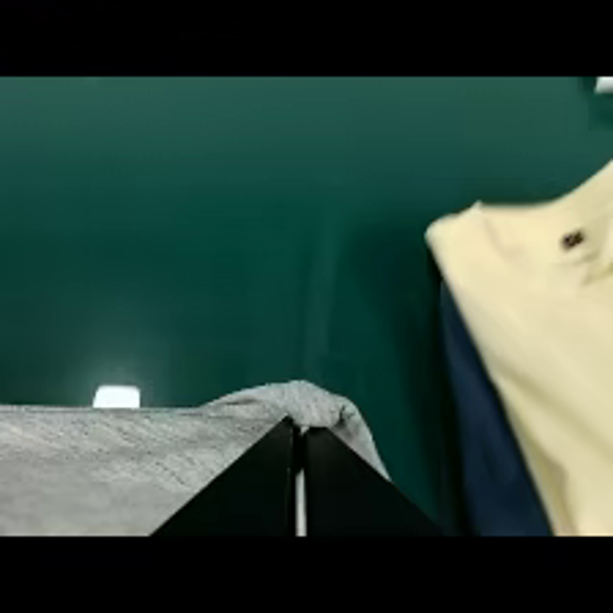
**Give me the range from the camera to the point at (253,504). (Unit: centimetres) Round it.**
Approximately 11 centimetres

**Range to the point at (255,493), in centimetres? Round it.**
Approximately 12 centimetres

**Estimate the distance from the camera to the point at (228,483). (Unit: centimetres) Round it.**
Approximately 12 centimetres

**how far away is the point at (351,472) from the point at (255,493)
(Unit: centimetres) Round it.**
Approximately 2 centimetres

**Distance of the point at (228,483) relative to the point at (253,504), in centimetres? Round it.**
Approximately 1 centimetre

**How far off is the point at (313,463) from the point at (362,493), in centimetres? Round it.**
Approximately 2 centimetres

